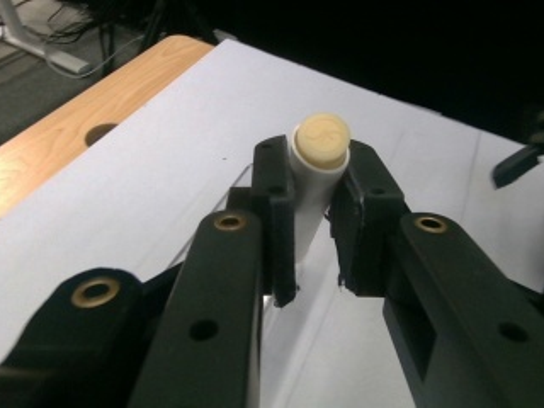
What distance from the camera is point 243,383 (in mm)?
48

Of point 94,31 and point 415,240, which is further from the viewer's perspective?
point 94,31

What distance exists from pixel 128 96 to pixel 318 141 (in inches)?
18.28

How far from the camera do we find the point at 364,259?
0.298 feet

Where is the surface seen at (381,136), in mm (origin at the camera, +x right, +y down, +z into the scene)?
(138, -84, 458)

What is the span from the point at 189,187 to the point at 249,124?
4.69 inches

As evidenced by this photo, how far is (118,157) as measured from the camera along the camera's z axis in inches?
15.63

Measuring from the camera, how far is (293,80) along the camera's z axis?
1.677ft

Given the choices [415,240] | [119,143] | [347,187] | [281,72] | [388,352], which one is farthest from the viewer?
[281,72]

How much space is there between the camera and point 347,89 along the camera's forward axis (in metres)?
0.51

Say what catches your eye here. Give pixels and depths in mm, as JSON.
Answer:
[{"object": "white tube", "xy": [311, 182], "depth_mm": 98}]

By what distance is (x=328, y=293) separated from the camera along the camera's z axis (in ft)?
1.05

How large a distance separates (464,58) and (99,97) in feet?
2.52

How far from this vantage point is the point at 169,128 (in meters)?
0.43

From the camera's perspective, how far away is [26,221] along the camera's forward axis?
0.34 meters

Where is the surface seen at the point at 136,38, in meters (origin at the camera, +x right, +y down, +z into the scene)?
(-0.597, -0.735, 1.650)

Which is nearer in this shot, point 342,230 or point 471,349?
point 471,349

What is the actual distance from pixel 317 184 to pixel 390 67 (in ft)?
2.99
